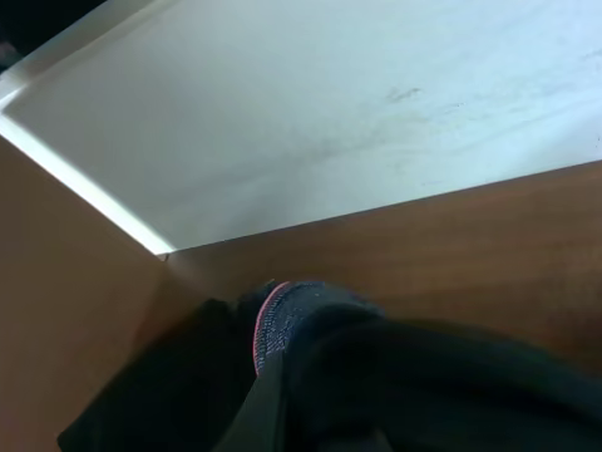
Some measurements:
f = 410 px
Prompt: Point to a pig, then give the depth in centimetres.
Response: Not visible.

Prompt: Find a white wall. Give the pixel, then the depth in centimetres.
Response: (343,114), 48.8 cm

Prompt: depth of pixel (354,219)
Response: About 61.5 cm.

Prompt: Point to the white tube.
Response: White tube not found.

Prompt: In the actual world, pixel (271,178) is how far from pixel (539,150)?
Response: About 34.8 cm.

